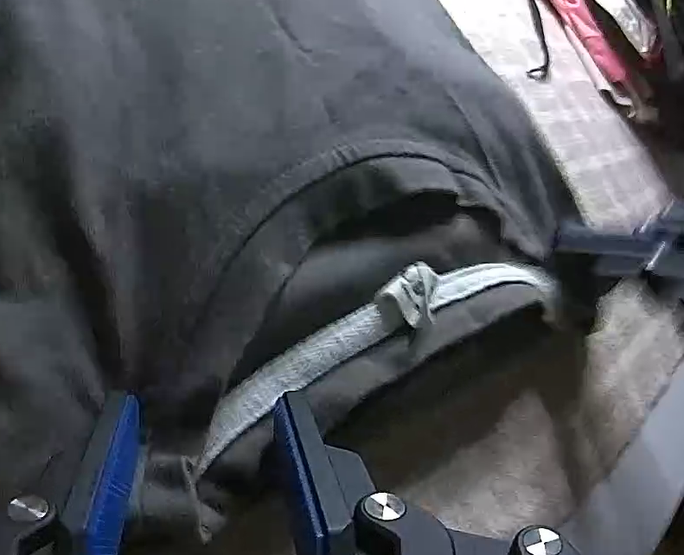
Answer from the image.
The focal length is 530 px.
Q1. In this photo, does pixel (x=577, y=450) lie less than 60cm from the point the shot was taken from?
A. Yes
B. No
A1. A

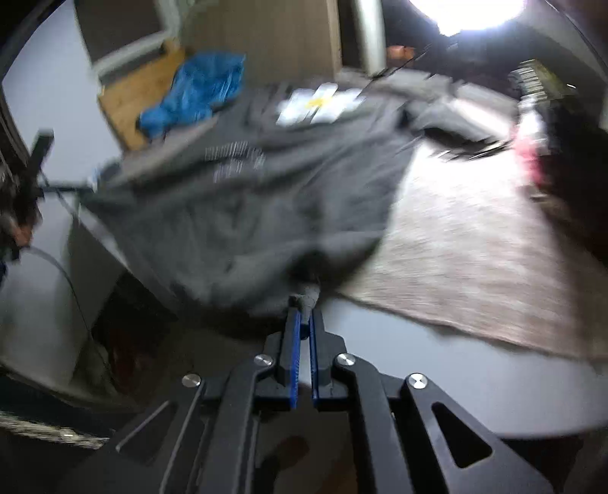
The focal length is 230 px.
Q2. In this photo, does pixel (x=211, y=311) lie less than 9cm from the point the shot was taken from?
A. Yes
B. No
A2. B

